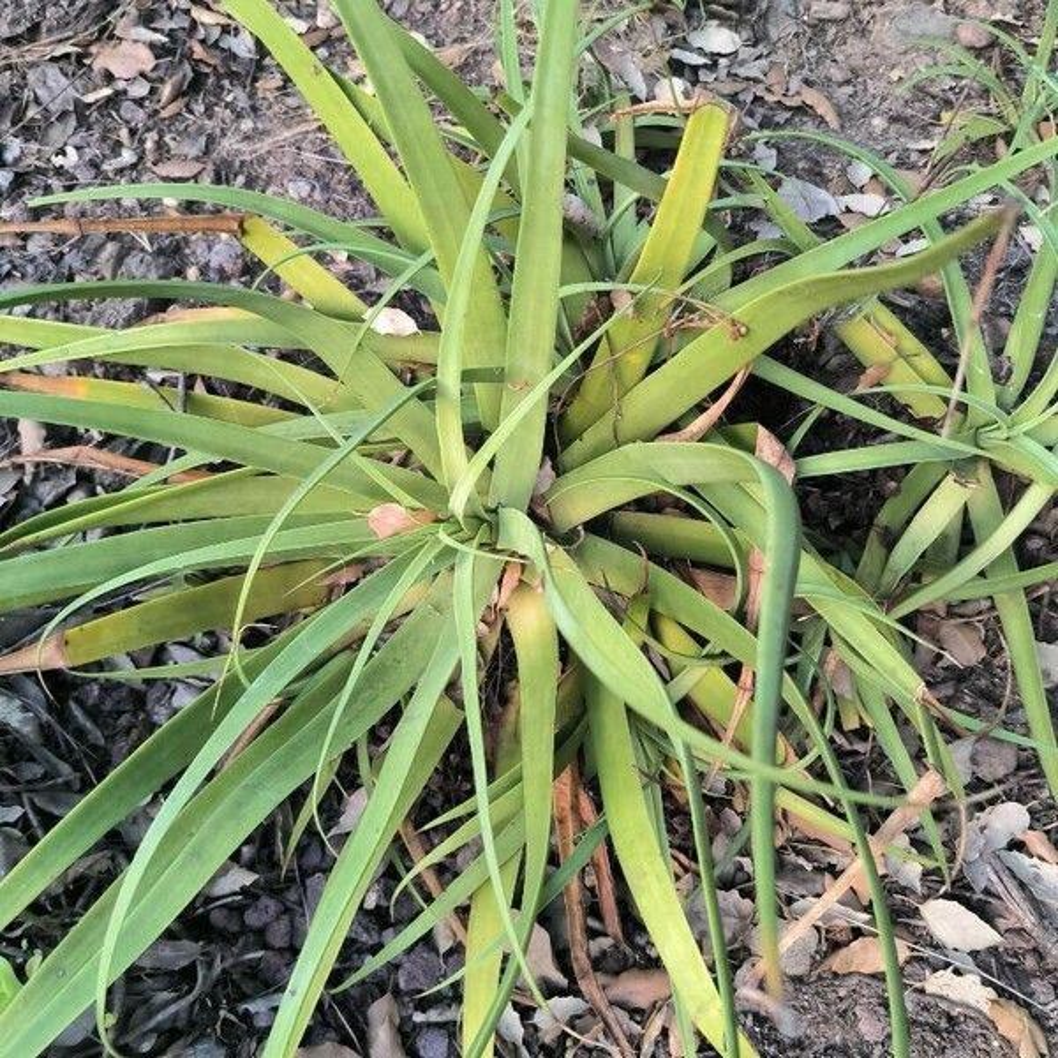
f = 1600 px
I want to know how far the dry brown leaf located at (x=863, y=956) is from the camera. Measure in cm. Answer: around 104.7 cm
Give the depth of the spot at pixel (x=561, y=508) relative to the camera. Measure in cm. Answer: around 101.3 cm
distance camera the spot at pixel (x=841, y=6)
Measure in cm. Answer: around 134.3 cm
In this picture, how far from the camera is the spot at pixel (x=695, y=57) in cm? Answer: around 132.2 cm
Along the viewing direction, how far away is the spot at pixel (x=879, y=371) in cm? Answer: around 106.8 cm
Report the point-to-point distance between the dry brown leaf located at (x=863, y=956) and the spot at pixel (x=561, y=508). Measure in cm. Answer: around 35.5 cm
